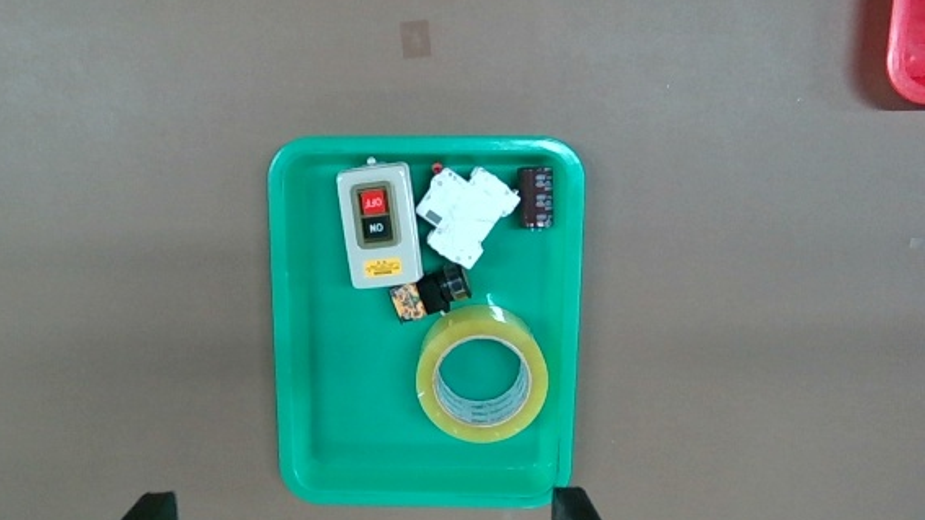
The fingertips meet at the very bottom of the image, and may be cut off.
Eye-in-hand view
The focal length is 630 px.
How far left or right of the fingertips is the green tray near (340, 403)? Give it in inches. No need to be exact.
Left 2 in
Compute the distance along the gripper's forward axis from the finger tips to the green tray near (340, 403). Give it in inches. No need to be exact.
~17 in
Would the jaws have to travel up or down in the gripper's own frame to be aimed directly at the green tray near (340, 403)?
Down
